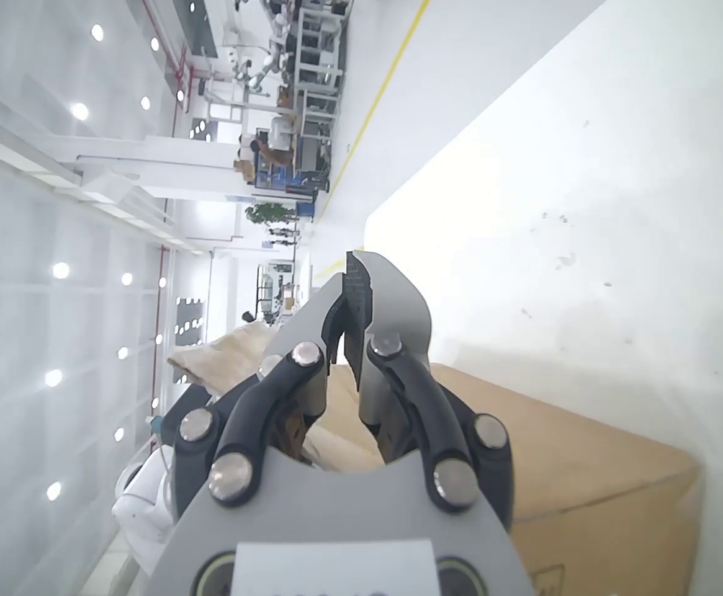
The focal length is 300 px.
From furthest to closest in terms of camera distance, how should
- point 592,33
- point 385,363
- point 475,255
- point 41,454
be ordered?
point 41,454
point 475,255
point 592,33
point 385,363

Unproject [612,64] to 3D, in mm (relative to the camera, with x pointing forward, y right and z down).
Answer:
(182, 176, -162)

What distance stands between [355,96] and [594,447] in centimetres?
418.3

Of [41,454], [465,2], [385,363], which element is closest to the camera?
[385,363]

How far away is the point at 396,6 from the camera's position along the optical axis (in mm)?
2169

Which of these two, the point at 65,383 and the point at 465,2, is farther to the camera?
the point at 65,383

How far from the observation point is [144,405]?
6725mm

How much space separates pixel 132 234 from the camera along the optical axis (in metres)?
6.11

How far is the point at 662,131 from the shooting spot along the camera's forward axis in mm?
159

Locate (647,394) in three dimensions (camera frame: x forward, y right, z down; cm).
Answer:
(17.8, 17.5, 6.0)

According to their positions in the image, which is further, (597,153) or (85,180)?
(85,180)

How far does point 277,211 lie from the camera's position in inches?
240.52

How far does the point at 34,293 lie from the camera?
3.98m

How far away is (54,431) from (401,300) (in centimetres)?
679.5

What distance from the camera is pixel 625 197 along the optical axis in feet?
0.61

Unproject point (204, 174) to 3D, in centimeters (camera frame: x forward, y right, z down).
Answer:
(520.6, -295.6, -229.8)

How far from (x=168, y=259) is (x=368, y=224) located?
803.1 centimetres

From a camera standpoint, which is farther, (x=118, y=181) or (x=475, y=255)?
(x=118, y=181)

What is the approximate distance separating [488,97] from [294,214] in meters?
5.41

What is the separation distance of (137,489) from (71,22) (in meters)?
6.80

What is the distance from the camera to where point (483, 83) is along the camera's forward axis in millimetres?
1240

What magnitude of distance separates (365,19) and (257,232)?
202.41 inches

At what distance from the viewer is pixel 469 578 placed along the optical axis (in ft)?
0.15
